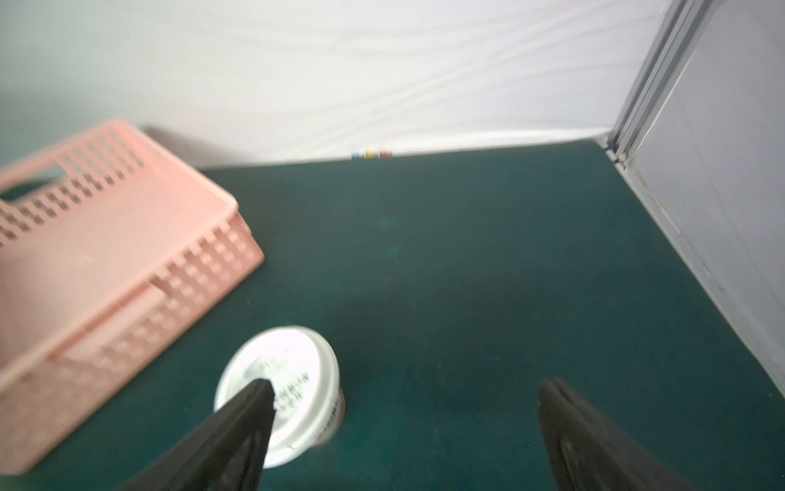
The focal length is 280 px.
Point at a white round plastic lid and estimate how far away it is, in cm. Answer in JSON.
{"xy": [287, 355], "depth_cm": 18.4}
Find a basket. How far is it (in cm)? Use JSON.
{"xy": [126, 246], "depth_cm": 36.8}
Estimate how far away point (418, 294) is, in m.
0.287
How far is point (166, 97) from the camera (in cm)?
41.4
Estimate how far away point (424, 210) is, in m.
0.360
